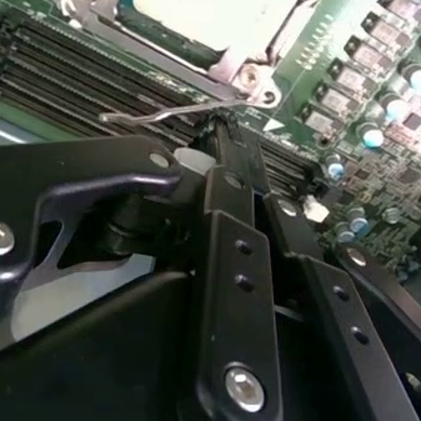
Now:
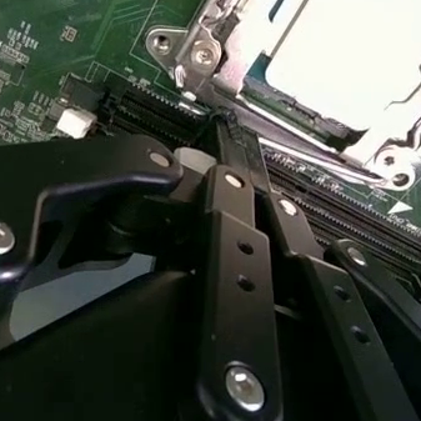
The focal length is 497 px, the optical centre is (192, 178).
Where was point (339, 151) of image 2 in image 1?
[207, 71]
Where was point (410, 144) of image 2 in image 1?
[268, 63]
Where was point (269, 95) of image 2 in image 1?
[141, 22]
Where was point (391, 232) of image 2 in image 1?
[269, 148]
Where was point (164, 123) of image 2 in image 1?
[59, 49]
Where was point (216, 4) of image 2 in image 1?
out of view
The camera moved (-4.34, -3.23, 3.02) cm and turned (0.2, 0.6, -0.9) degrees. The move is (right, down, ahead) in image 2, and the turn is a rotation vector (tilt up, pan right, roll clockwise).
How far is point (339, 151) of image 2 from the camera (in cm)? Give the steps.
Same point in image 1: (207, 71)
Lens distortion: small
Without the rotation = (207, 71) rotated by (-0.2, -0.6, 0.9) degrees = (203, 73)
Shift in x = 203 − 339 = -136 px
Pixels from centre = 203 − 192 = 11 px
Depth = (focal length × move right − pixels from centre × move ahead) / shift = (497 × (-4.34) − 11 × 3.02) / (-136) = (-2156.98 − 33.22) / (-136) = -2190.2 / (-136) = 16.1 cm
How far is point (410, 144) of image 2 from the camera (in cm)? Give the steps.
Same point in image 1: (268, 63)
Lens distortion: small
Without the rotation = (268, 63) rotated by (-0.2, -0.6, 0.9) degrees = (264, 66)
Shift in x = 264 − 410 = -146 px
Pixels from centre = 264 − 192 = 72 px
Depth = (focal length × move right − pixels from centre × move ahead) / shift = (497 × (-4.34) − 72 × 3.02) / (-146) = (-2156.98 − 217.44) / (-146) = -2374.42 / (-146) = 16.3 cm
